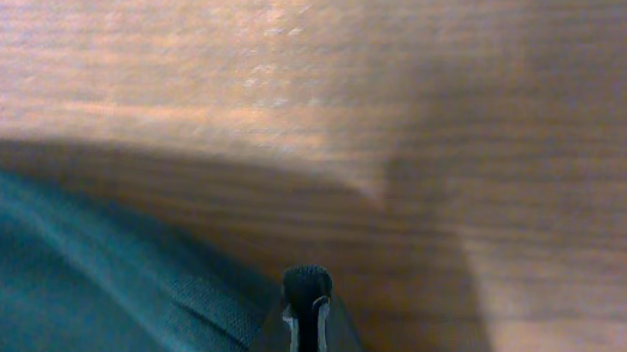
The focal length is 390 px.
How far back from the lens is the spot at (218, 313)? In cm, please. Maybe 15.3 centimetres.
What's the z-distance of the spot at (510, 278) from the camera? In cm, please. I'd say 14.8 centimetres.
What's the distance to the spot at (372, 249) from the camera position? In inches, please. 6.1 inches or so.
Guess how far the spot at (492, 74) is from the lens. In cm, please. It's about 15.4 centimetres away.
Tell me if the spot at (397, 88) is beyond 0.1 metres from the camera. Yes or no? yes
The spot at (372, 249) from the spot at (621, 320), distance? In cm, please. They're about 9.4 centimetres apart.
